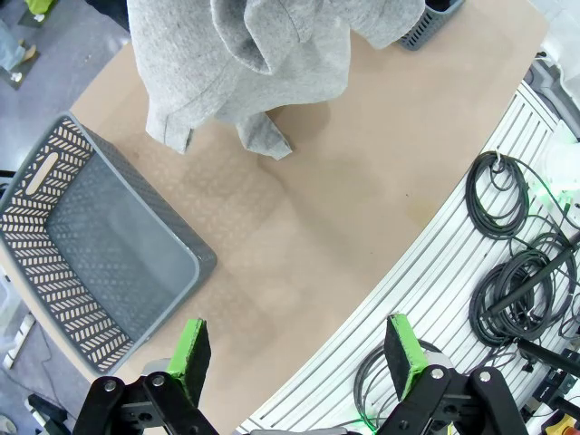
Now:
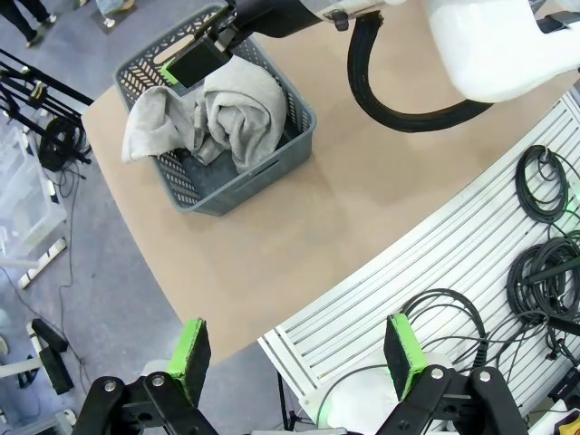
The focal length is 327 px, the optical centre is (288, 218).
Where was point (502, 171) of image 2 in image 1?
[450, 195]
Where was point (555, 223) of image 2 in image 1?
[516, 236]
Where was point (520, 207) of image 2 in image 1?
[475, 229]
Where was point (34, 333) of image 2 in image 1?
[34, 409]
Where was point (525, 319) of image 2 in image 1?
[493, 344]
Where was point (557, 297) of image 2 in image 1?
[527, 313]
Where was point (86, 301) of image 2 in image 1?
[69, 369]
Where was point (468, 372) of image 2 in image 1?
hidden
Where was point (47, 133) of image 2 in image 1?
out of view
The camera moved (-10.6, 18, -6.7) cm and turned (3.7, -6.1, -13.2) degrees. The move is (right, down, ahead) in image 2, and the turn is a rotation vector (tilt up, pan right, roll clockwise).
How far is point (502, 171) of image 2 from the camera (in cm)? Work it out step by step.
Match in image 1: (450, 195)
Lens distortion: too large to triangulate
Depth by eye ≈ 63.2 cm
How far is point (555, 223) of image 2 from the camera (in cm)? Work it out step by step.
Match in image 1: (516, 236)
Lens distortion: too large to triangulate
Depth by eye ≈ 59.8 cm
